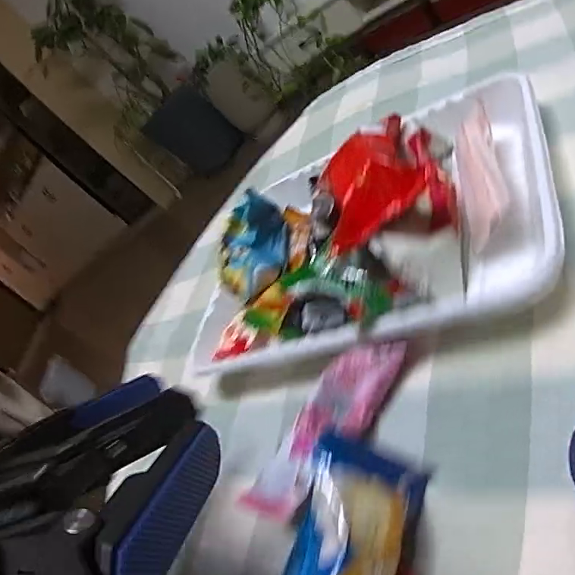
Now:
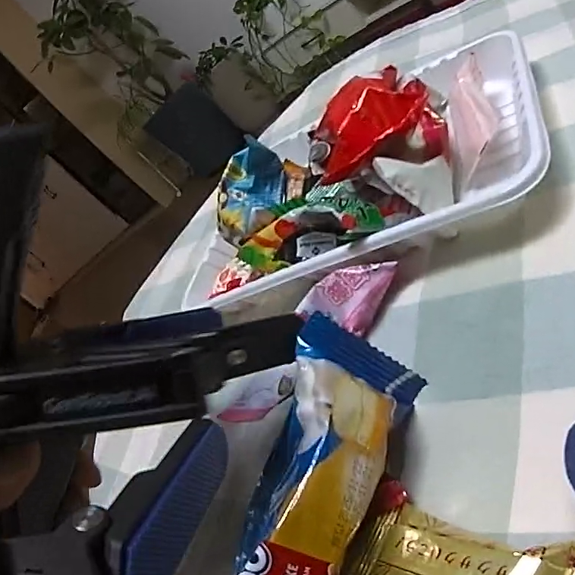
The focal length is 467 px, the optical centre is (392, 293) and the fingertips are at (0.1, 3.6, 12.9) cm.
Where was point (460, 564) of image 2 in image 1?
out of view
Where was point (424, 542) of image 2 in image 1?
out of view
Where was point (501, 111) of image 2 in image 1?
[512, 179]
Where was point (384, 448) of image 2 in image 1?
[398, 550]
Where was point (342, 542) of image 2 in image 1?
out of view
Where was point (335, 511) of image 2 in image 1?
out of view
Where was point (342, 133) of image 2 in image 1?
[346, 206]
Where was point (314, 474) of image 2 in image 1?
out of view
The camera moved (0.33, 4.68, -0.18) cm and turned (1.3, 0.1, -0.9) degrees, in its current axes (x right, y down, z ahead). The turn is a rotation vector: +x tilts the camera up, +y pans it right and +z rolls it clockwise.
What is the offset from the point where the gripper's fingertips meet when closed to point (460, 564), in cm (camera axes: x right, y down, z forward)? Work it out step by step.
Same point in image 1: out of view, so can't triangulate
Depth ≈ 12.2 cm
Right of the camera ≈ 2.0 cm
Down from the camera ≈ 8.1 cm
From the fingertips = (right, down, depth) − fingertips = (2.0, 8.1, 12.2) − (0.1, 3.6, 12.9) = (1.9, 4.5, -0.7) cm
Would the fingertips close on that exact spot? no
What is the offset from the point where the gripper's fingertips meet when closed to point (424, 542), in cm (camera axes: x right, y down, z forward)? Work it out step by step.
Same point in image 1: out of view, so can't triangulate
Depth ≈ 13.6 cm
Right of the camera ≈ 1.0 cm
Down from the camera ≈ 8.1 cm
From the fingertips = (right, down, depth) − fingertips = (1.0, 8.1, 13.6) − (0.1, 3.6, 12.9) = (0.9, 4.5, 0.7) cm
Would the fingertips close on that exact spot? no
